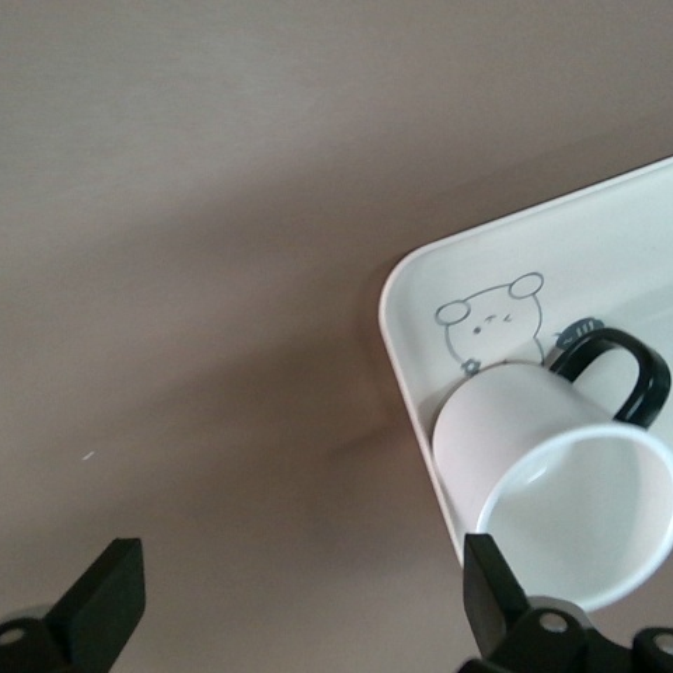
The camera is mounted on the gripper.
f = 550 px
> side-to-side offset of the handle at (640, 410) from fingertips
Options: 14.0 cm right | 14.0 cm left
14.0 cm right
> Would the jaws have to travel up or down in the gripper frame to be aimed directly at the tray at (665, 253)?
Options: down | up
up
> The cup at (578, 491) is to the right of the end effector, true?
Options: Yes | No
Yes
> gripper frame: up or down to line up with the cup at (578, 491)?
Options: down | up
down
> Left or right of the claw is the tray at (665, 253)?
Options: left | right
right
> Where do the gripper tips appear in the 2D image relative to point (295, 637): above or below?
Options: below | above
above
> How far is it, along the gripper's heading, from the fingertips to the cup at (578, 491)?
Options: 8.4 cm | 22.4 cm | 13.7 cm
13.7 cm
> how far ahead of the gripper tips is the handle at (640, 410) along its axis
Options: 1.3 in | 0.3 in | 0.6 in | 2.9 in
2.9 in
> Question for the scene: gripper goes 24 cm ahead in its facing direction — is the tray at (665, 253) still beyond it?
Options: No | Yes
No
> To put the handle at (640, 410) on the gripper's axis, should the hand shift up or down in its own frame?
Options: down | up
up
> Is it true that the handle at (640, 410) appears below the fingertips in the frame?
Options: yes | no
no
